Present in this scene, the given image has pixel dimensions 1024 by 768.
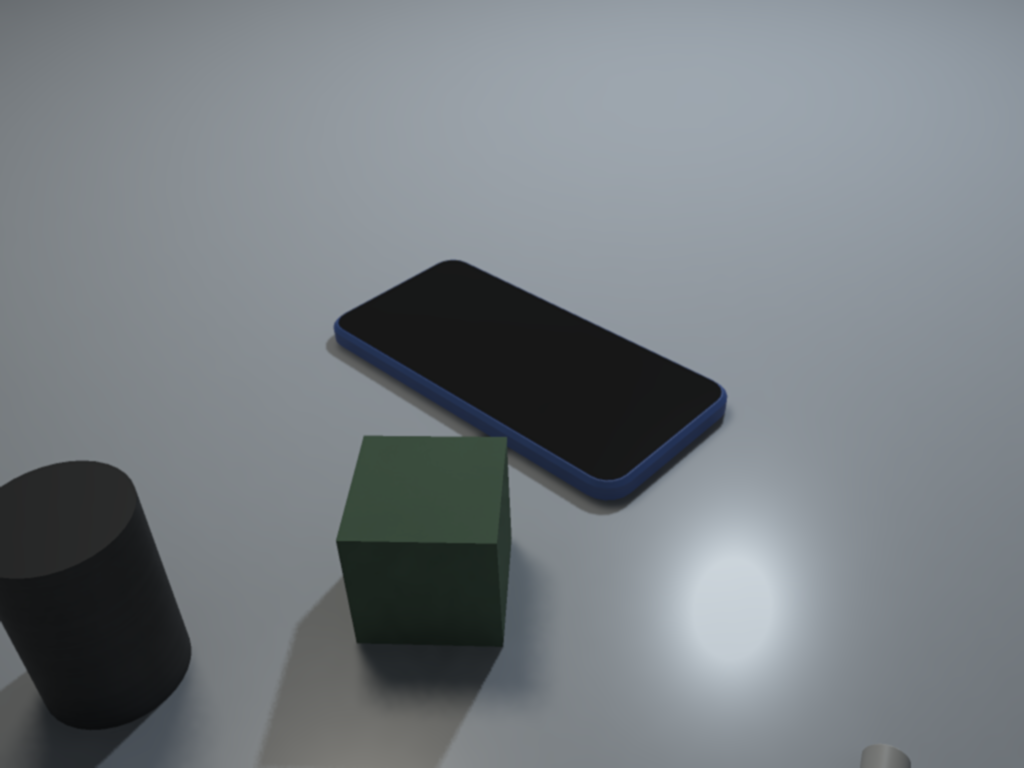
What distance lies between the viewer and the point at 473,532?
248mm

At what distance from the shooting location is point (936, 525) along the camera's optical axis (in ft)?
0.982

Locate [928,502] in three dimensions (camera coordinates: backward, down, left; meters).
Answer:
(-0.307, 0.036, -0.128)

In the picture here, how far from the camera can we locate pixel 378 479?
0.869 ft

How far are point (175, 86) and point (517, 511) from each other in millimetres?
424

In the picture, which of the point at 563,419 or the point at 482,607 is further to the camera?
the point at 563,419

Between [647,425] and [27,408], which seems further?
[27,408]

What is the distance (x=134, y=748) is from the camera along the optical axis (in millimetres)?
249

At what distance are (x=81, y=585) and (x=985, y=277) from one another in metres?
0.353

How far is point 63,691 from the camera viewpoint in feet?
0.801

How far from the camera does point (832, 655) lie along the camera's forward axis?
0.264m

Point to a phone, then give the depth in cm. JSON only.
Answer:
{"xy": [535, 376], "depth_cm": 35.1}

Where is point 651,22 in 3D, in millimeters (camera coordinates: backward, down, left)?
(-672, -242, -94)

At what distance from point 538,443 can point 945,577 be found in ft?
0.413

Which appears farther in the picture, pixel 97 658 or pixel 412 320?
pixel 412 320

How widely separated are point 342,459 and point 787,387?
0.157 m

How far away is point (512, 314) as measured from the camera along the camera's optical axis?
38.3cm

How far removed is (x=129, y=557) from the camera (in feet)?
0.767
